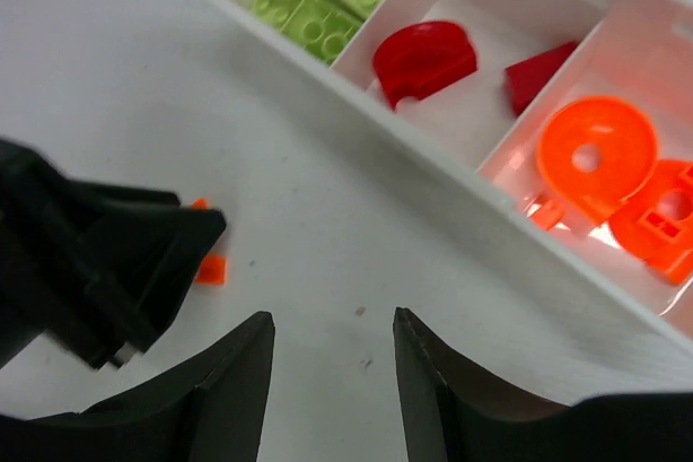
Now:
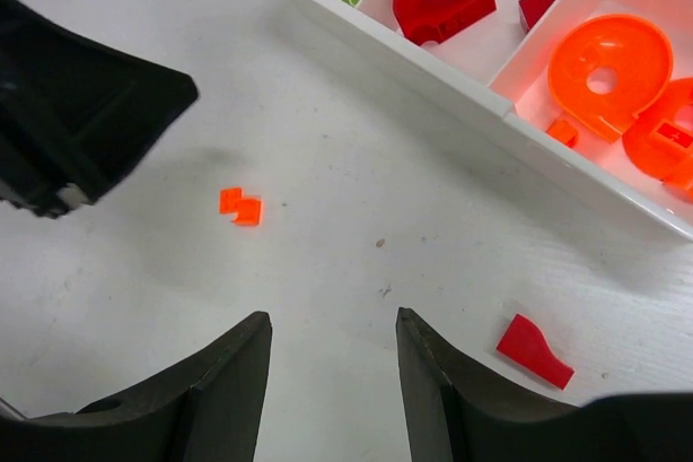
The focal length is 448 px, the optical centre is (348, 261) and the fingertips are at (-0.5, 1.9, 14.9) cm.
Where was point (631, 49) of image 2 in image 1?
[619, 134]
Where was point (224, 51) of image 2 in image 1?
[175, 83]
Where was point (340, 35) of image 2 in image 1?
[309, 82]
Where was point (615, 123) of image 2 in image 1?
[602, 206]
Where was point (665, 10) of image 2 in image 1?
[650, 94]
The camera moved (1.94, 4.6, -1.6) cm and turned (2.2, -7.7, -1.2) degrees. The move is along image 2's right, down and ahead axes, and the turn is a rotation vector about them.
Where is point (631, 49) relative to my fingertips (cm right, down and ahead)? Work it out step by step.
In image 1: (619, 134)
Lens distortion: small
Corrected for the turn = (619, 134) rotated by (-2.2, 7.7, 1.2) degrees = (708, 148)
Disparity in y = 148 − 49 = 99 px
Pixels from centre = 148 − 261 = -113 px
Depth = (focal length × move down − pixels from centre × move ahead) ÷ disparity = (448 × 4.6 − (-113) × (-1.6)) ÷ 99 = (2060.8 − 180.8) ÷ 99 = 1880 ÷ 99 = 19.0 cm
Right of the camera ≈ 12.2 cm
Down from the camera ≈ -9.2 cm
Offset = (right, down, depth) − fingertips = (12.2, -9.2, 19.0) − (-0.5, 1.9, 14.9) = (12.7, -11.1, 4.1) cm
Between the fingers? no
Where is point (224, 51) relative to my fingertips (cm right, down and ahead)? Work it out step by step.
In image 1: (175, 83)
Lens distortion: small
Corrected for the turn = (175, 83) rotated by (-2.2, 7.7, 1.2) degrees = (246, 107)
Disparity in y = 107 − 51 = 56 px
Pixels from centre = 107 − 261 = -154 px
Depth = (focal length × move down − pixels from centre × move ahead) ÷ disparity = (448 × 4.6 − (-154) × (-1.6)) ÷ 56 = (2060.8 − 246.4) ÷ 56 = 1814.4 ÷ 56 = 32.4 cm
Right of the camera ≈ -9.1 cm
Down from the camera ≈ -15.3 cm
Offset = (right, down, depth) − fingertips = (-9.1, -15.3, 32.4) − (-0.5, 1.9, 14.9) = (-8.6, -17.2, 17.5) cm
Between the fingers? no
